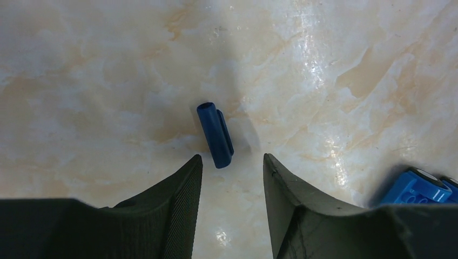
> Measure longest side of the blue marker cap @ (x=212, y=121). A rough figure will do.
4 centimetres
